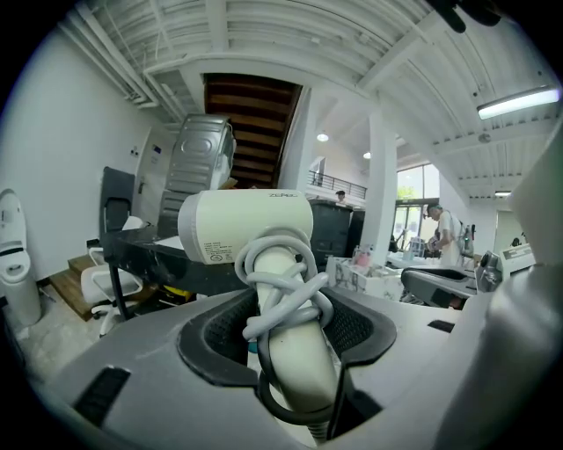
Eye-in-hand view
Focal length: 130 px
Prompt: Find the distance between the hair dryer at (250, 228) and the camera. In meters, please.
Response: around 0.11 meters

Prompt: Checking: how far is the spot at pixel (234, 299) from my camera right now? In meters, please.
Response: around 0.08 meters

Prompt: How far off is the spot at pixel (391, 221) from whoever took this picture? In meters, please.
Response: around 1.20 meters

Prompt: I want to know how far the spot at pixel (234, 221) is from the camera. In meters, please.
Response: around 0.11 meters

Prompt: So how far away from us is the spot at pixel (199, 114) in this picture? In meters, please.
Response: around 1.00 meters

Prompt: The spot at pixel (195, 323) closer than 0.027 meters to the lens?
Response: no

